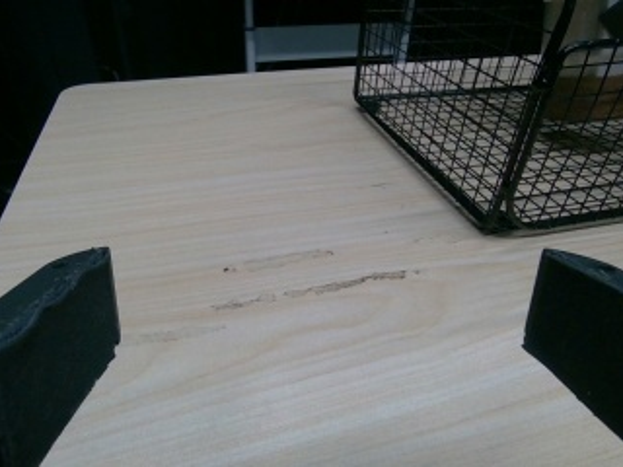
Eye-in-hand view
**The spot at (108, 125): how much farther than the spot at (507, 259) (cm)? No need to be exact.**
12 cm

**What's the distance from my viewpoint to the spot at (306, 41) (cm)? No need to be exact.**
202 cm

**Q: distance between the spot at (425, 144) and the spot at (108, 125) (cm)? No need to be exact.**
26 cm

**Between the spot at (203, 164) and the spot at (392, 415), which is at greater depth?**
the spot at (203, 164)

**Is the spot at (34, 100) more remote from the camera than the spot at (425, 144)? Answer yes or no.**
yes

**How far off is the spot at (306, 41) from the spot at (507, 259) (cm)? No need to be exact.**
203 cm

